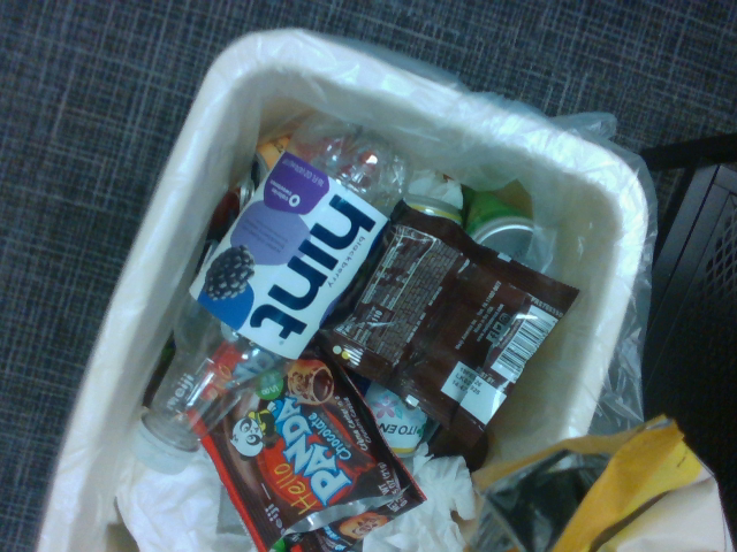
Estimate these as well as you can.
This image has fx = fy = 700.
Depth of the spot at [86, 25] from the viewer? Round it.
32 cm
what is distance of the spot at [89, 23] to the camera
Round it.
32 cm
